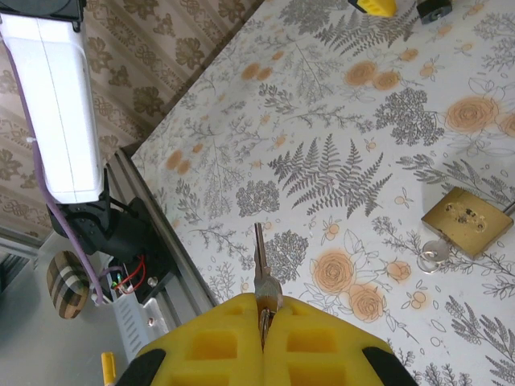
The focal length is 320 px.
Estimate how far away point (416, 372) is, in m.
0.22
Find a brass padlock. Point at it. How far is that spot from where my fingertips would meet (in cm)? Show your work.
Where the fingertips would meet: pixel (263, 312), depth ≈ 9.3 cm
Brass padlock: pixel (469, 223), depth ≈ 23.3 cm
Ahead = object depth - fingertip depth = 23.3 - 9.3 = 14.0 cm
Right of the fingertips ≈ 15.6 cm
Down from the fingertips ≈ -1.3 cm
Straight-line distance = √(ahead² + right² + down²) = √(14.0² + 15.6² + (-1.3)²) = 21.0 cm
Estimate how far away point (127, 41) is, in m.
0.62
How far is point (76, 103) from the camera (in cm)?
29.7
